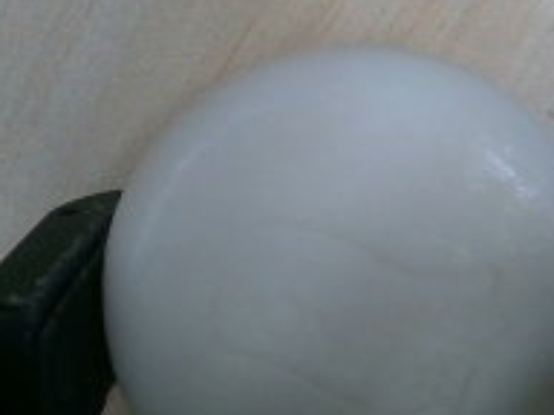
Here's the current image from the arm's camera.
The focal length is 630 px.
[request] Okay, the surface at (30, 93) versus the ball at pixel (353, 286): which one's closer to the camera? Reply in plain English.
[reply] When the surface at (30, 93) and the ball at pixel (353, 286) are compared by distance to the camera, the closer is the ball at pixel (353, 286).
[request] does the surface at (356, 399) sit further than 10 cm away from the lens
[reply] no
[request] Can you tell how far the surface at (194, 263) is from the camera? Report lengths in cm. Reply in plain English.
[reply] The surface at (194, 263) sits 7.3 cm from the camera.
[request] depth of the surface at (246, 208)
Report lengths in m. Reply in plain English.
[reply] The distance between the lens and the surface at (246, 208) is 0.071 m.
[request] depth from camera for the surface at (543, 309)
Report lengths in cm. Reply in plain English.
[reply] Measured from the camera, the surface at (543, 309) is 7.2 cm away.
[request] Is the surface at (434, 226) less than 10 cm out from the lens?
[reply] yes
